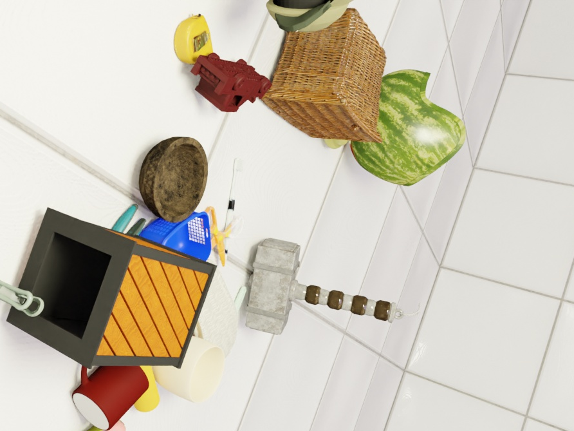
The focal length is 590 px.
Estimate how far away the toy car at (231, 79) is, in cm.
88.6
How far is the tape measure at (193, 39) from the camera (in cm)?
83.2
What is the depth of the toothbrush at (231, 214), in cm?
104.5
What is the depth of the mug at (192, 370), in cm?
96.8
